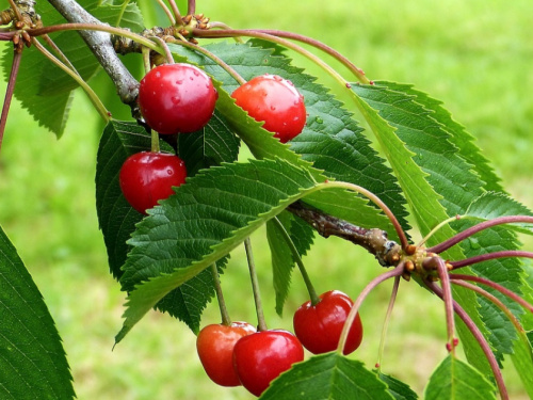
closest to cam between the green leaf at (442, 187) and the red cherry at (176, 98)?
A: the green leaf
B: the red cherry
B: the red cherry
In the real world, how wide is the red cherry at (176, 98)?
A: 20mm
B: 48mm
C: 31mm
A: 20mm
What is the distance between the cherry stem at (291, 46) and the dark green leaf at (204, 226), measured point to point?
A: 288mm
B: 71mm
C: 581mm
D: 143mm
B: 71mm
Checking: how far is the dark green leaf at (204, 226) from my camera right now?
A: 161mm
B: 42mm
C: 82mm
D: 313mm
D: 313mm
wondering how long the cherry stem at (291, 46) is
A: 15mm
B: 28mm
C: 53mm
C: 53mm
